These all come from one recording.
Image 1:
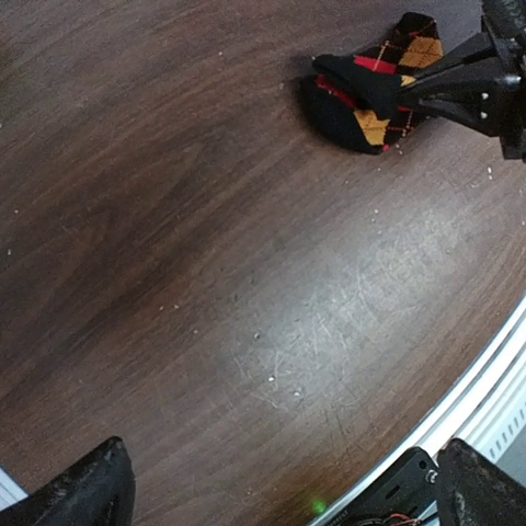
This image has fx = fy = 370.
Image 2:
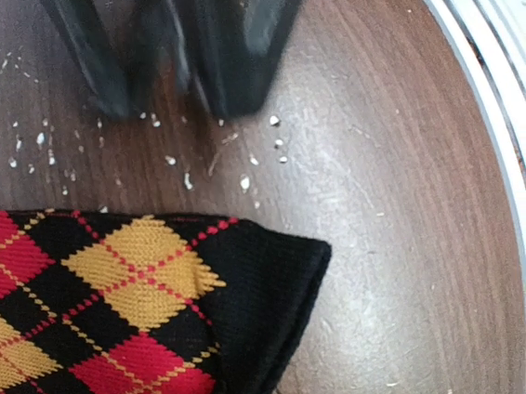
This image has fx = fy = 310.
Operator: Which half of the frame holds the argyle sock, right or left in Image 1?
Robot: Right
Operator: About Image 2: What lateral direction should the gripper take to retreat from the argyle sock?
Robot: Right
